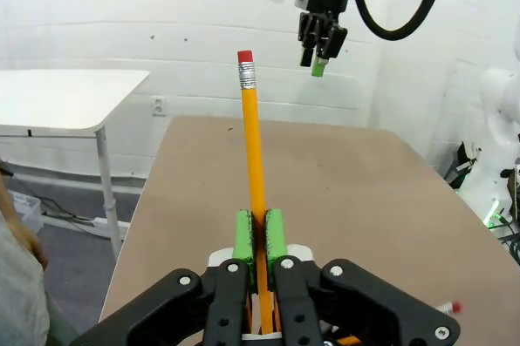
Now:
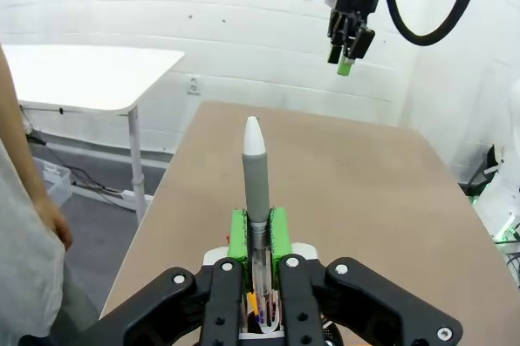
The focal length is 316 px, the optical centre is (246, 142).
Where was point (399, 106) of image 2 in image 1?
[366, 113]
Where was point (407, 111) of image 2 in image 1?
[375, 117]
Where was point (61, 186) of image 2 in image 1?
[32, 216]
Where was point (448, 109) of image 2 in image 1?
[415, 111]
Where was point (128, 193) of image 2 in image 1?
[100, 221]
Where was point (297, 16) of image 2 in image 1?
[260, 31]
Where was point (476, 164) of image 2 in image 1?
[448, 162]
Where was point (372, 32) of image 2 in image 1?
[345, 30]
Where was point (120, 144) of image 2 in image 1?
[89, 171]
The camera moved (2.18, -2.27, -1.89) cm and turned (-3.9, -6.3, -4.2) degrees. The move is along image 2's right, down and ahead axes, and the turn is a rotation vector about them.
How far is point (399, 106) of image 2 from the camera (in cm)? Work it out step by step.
Same point in image 1: (366, 113)
Lens distortion: too large to triangulate
Estimated depth ≈ 171.8 cm
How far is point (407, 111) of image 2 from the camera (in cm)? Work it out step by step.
Same point in image 1: (375, 117)
Lens distortion: too large to triangulate
Estimated depth ≈ 172.3 cm
